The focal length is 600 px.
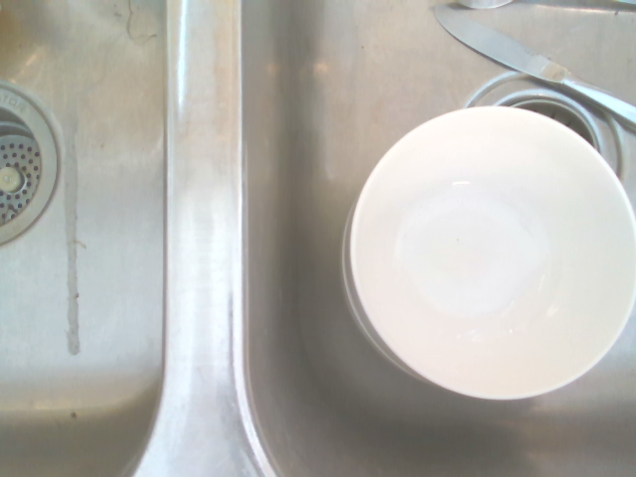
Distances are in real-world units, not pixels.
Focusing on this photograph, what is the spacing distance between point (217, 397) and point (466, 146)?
19.3 centimetres

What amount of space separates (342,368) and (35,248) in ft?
0.736

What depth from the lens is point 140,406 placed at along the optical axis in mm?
403

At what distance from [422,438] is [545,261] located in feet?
0.474

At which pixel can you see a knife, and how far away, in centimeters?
[538, 65], 42.1 centimeters

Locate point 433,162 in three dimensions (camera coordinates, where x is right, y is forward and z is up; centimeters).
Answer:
(6.3, 33.1, 3.9)

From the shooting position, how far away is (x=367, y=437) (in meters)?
0.389

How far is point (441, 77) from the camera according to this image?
0.420 metres

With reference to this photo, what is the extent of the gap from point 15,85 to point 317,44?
0.690ft

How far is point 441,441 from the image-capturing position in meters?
0.394

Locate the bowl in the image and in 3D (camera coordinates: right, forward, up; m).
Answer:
[492, 250], at (0.099, 0.345, -0.010)

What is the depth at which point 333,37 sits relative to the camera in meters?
0.420

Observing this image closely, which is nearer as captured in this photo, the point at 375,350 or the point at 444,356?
the point at 444,356

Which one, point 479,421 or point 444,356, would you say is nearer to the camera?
point 444,356

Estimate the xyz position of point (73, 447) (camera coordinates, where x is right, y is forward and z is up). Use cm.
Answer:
(-15.2, 37.5, -13.3)

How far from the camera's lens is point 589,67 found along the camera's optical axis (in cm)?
42.0

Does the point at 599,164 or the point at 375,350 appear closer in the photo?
the point at 599,164

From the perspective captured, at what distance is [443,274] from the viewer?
1.128ft

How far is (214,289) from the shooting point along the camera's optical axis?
0.724ft
